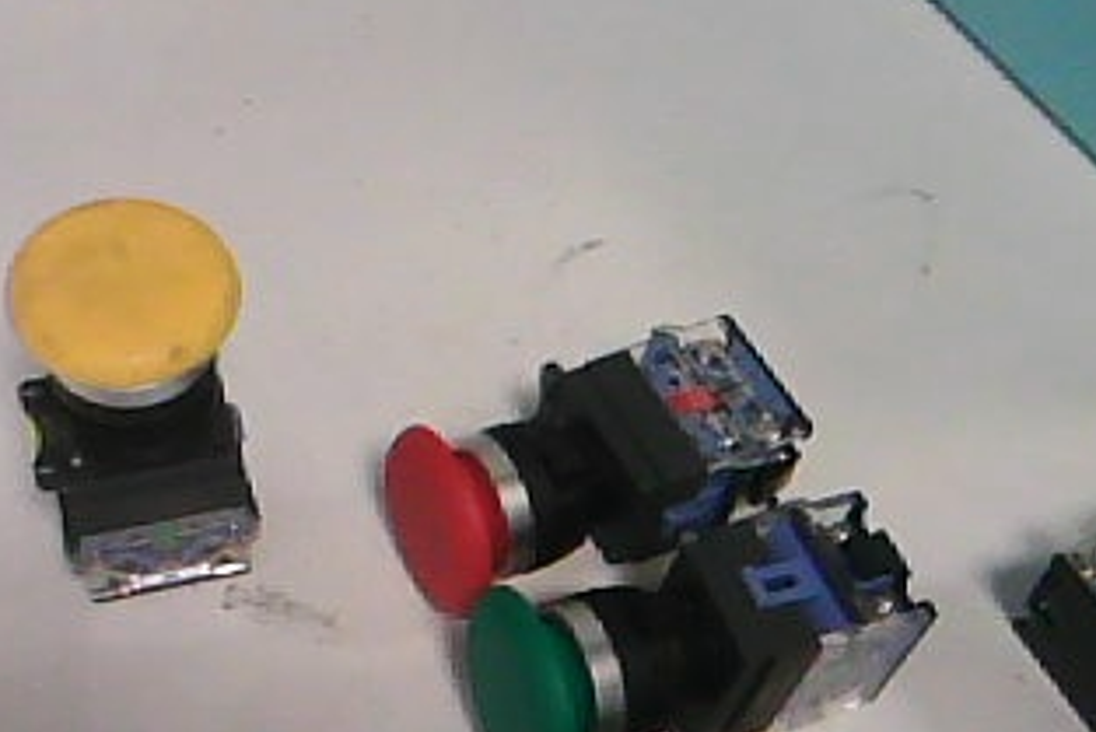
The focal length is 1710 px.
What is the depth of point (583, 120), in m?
0.399
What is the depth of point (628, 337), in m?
0.369
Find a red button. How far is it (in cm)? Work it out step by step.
Location: (442, 506)
Endpoints: (416, 429), (475, 605)
Apparent size = sqrt((475 - 416)^2 + (605 - 429)^2) = 186 px
Physical size: about 3.4 cm
Distance = focal length * physical size / apparent size = 1710 * 3.4 / 186 = 31.3 cm
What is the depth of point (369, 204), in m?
0.382
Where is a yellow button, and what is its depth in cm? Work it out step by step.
Location: (124, 285)
Endpoints: (8, 295), (239, 295)
Apparent size = 239 - 8 = 231 px
Physical size: about 3.6 cm
Distance = focal length * physical size / apparent size = 1710 * 3.6 / 231 = 26.6 cm
